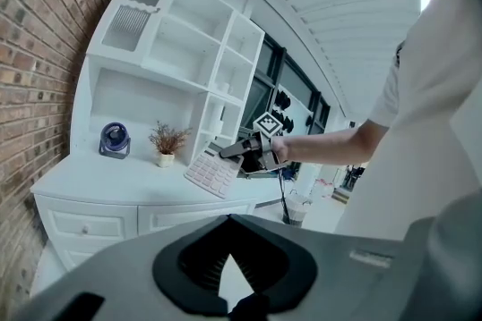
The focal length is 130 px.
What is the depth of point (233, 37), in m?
0.959
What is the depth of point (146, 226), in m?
0.434
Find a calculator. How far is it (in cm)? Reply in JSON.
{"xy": [213, 171], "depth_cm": 34.0}
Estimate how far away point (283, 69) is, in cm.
198.5
